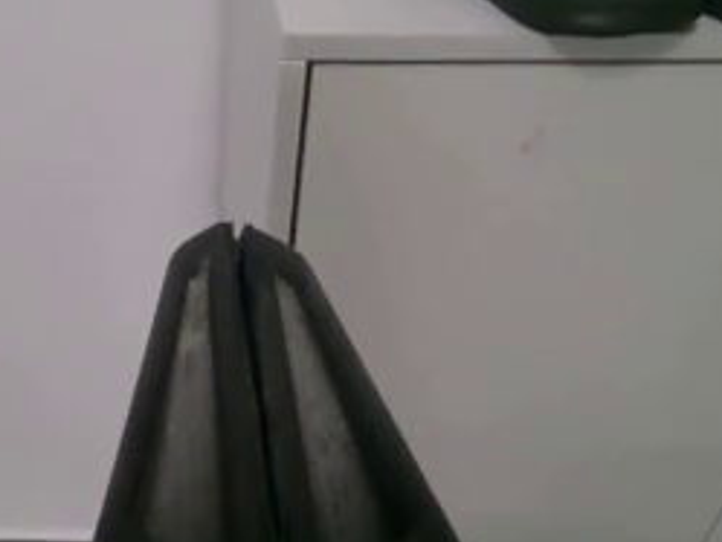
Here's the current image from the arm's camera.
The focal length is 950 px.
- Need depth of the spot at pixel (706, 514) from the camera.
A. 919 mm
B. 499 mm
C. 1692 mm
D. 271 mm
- B
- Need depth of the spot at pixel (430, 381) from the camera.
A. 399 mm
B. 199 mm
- A
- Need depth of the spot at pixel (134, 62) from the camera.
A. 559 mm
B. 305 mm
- A
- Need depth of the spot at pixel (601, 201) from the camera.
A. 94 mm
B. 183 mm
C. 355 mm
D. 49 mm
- C
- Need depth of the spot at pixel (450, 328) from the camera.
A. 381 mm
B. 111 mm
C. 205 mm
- A
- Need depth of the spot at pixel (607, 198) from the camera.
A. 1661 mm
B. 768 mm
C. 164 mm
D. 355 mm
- D
